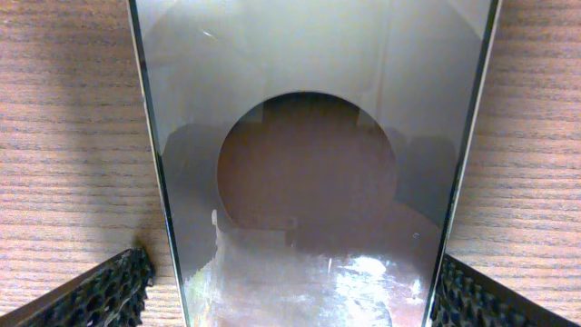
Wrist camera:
**Is the closest approach of the TCP's axis to the phone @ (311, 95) within 2 centimetres?**
Nope.

